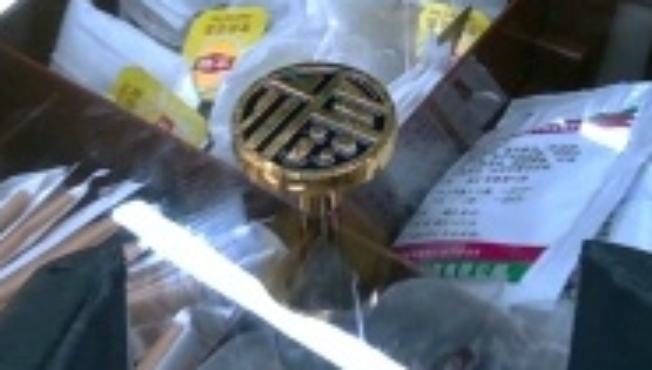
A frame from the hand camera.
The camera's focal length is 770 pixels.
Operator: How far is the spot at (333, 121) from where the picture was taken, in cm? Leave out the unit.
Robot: 15.0
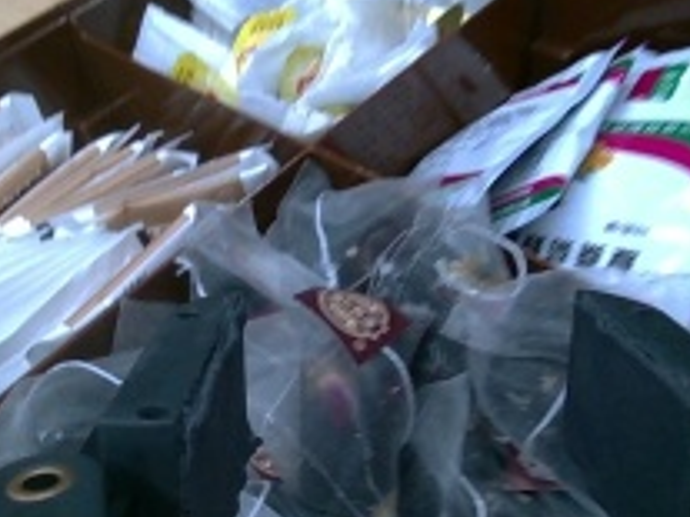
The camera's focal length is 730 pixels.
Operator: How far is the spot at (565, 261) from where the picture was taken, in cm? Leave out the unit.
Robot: 19.3
